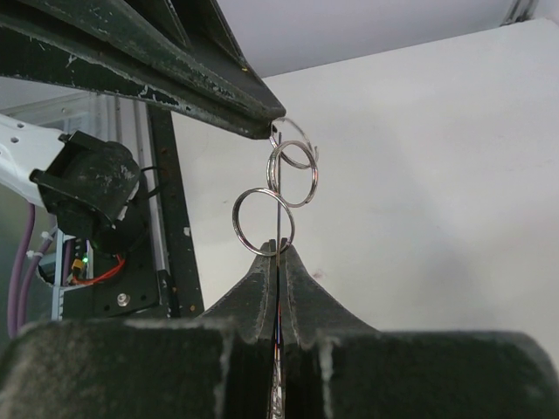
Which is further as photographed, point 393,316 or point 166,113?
point 166,113

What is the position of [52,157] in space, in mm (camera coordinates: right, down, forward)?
(-206, -47, 342)

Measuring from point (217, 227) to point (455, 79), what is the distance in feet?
1.48

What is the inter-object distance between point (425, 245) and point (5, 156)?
439 millimetres

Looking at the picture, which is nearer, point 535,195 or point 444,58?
point 535,195

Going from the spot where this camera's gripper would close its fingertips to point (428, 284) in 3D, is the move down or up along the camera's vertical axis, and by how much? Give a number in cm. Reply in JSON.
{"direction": "down", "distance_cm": 6.6}

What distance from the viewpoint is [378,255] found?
0.44 meters

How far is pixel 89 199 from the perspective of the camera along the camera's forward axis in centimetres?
33.8

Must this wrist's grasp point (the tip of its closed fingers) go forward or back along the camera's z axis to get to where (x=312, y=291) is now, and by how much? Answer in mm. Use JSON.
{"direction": "back", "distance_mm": 54}

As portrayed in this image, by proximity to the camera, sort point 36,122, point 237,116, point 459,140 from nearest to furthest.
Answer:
point 237,116 < point 459,140 < point 36,122

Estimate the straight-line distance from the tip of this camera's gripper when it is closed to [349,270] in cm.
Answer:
29.8

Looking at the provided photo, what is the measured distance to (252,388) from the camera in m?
0.05

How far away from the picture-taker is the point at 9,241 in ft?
1.55

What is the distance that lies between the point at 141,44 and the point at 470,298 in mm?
409

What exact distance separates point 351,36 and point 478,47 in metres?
0.22

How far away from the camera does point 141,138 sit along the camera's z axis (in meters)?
0.57

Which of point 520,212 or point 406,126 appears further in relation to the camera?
point 406,126

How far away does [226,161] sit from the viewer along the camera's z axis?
532mm

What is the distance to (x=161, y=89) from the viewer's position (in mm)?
124

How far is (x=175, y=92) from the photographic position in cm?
12.5

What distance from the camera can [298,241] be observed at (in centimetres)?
45.5

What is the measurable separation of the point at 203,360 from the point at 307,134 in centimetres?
53.8

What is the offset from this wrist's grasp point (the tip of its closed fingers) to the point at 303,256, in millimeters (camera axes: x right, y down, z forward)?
(29, 38, 294)

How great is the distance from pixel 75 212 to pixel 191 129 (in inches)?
10.43

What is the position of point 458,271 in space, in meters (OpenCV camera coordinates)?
(0.202, 0.071, 0.422)

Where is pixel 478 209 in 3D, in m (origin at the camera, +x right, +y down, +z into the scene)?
(0.248, 0.001, 0.466)

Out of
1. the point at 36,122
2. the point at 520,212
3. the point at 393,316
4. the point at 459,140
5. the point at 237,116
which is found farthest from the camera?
the point at 36,122
